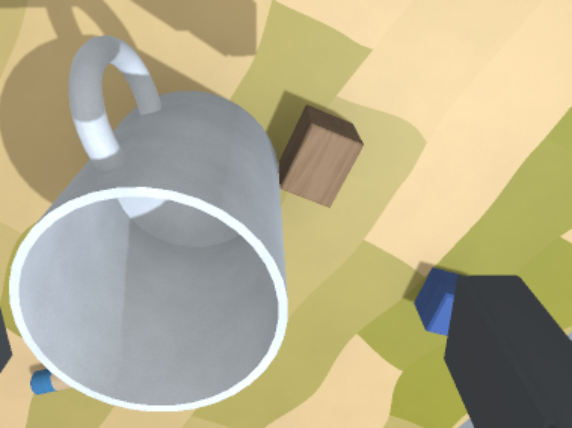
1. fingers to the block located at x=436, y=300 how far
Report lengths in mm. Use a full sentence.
Distance from the claw tips to the block located at x=436, y=300 is estimated at 192 millimetres.
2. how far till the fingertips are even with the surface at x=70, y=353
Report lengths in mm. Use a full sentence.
The forward offset of the surface at x=70, y=353 from the gripper's fingertips along the gripper's pointing direction is 53 millimetres.
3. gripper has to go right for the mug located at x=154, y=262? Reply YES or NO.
NO
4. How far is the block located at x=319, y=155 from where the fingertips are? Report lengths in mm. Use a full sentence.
The block located at x=319, y=155 sits 126 millimetres from the gripper's fingertips.
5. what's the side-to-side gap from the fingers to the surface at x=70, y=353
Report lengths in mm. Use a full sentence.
The off-center distance of the surface at x=70, y=353 from the gripper centerline is 61 millimetres to the left.
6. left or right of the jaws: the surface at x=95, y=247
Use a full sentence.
For alignment with the surface at x=95, y=247, the direction of travel is left.
